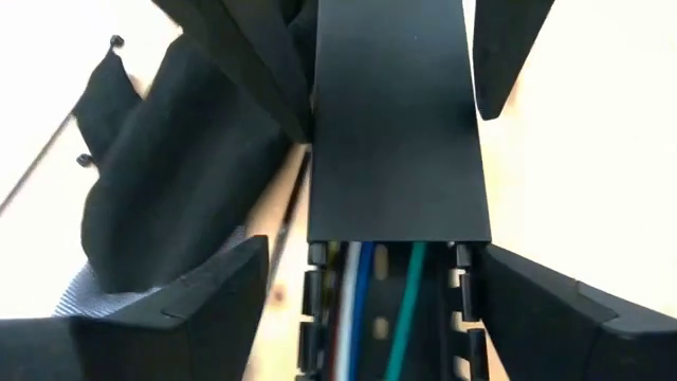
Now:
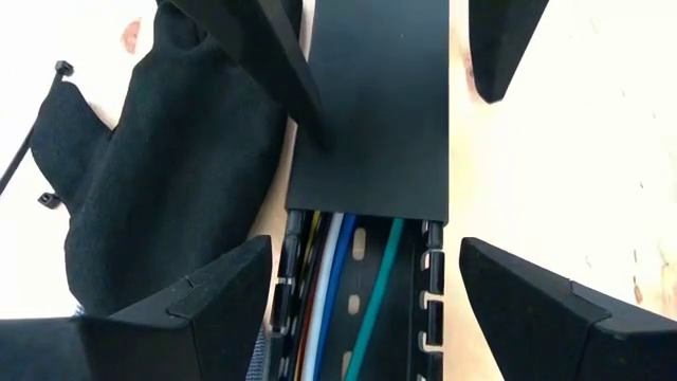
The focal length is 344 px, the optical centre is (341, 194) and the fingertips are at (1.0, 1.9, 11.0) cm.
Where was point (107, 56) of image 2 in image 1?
[154, 32]
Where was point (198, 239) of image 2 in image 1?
[198, 219]
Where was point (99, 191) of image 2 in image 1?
[118, 160]
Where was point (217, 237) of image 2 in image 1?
[215, 219]
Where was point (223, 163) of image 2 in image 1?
[231, 148]
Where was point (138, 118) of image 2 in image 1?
[162, 94]
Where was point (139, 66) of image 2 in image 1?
[172, 44]
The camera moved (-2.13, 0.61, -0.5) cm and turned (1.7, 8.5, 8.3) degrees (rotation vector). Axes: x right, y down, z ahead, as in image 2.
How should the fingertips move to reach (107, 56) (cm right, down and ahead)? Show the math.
Match in image 1: (154, 32)
Lens distortion: small
Corrected for the turn = (154, 32) rotated by (-1.7, -8.5, -8.3) degrees = (61, 63)
Disparity in x = 61 − 107 = -46 px
Pixels from centre = 61 − 341 = -280 px
Depth = (focal length × move right − pixels from centre × move ahead) / disparity = (344 × (-2.13) − (-280) × (-0.5)) / (-46) = (-732.72 − 140) / (-46) = -872.72 / (-46) = 19.0 cm
Right of the camera ≈ -13.1 cm
Down from the camera ≈ -7.7 cm
From the fingertips = (right, down, depth) − fingertips = (-13.1, -7.7, 19.0) − (1.0, 1.9, 11.0) = (-14.1, -9.6, 8.0) cm
If I closed now, would that point be between the fingertips? no
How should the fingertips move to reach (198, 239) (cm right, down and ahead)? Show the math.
Match in image 1: (198, 219)
Lens distortion: small
Corrected for the turn = (198, 219) rotated by (-1.7, -8.5, -8.3) degrees = (140, 258)
Disparity in x = 140 − 198 = -58 px
Pixels from centre = 140 − 341 = -201 px
Depth = (focal length × move right − pixels from centre × move ahead) / disparity = (344 × (-2.13) − (-201) × (-0.5)) / (-58) = (-732.72 − 100.5) / (-58) = -833.22 / (-58) = 14.4 cm
Right of the camera = (x − centre x) × depth / focal length = (198 − 341) × 14.4 / 344 = -6.0 cm
Down from the camera = (y − centre y) × depth / focal length = (239 − 194) × 14.4 / 344 = 1.9 cm
From the fingertips = (right, down, depth) − fingertips = (-6.0, 1.9, 14.4) − (1.0, 1.9, 11.0) = (-7.0, 0.0, 3.4) cm
If I closed now, would that point be between the fingertips? no
